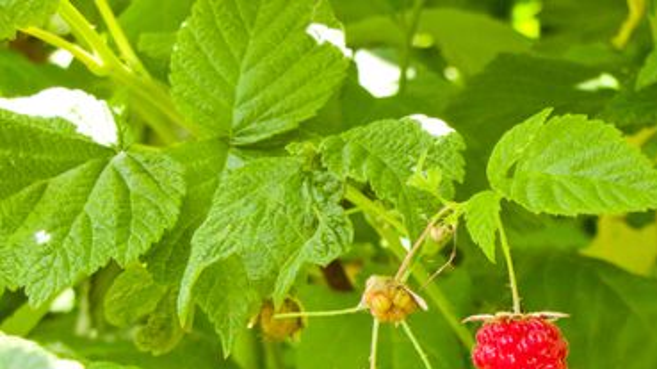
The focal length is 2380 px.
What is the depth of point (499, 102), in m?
0.55
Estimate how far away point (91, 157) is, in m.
0.45
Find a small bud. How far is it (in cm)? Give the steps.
Position in the image: (390, 300)
Opposite edges: (364, 289), (424, 309)
Apparent size = √((424 − 364)² + (309 − 289)²) = 63 px
Real size ≈ 1.2 cm
Distance = focal length × real size / apparent size = 2380 × 1.2 / 63 = 45.3 cm
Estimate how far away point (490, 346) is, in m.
0.43
